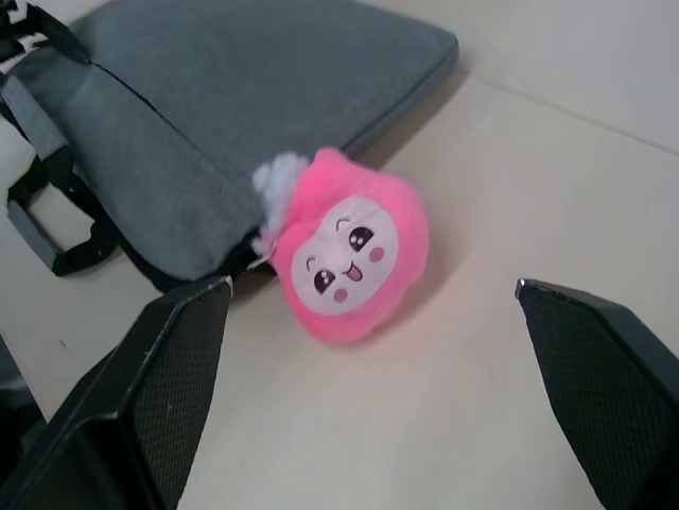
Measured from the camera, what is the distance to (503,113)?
0.924 ft

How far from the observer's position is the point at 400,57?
0.290 metres

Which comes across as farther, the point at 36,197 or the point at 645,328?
the point at 36,197

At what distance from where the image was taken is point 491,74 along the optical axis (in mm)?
300

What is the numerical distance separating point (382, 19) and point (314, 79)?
3.18 inches

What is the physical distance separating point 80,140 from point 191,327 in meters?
0.295

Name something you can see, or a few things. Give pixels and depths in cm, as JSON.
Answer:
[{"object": "pink plush toy", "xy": [357, 261], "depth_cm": 20.0}]

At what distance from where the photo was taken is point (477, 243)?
9.16 inches

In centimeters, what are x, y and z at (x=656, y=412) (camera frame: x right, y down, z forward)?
(4.5, 2.3, 5.9)

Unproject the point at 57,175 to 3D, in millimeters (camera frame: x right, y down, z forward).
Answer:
(-192, -52, 277)

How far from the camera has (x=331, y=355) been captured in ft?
0.720

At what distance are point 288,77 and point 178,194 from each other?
0.116 meters

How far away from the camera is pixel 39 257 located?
310 mm

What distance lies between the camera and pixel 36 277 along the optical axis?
1.007 ft

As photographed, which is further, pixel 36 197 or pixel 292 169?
pixel 36 197

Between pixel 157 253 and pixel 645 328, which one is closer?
pixel 645 328

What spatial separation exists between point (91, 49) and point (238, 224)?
0.261m

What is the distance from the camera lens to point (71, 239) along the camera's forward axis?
0.316m
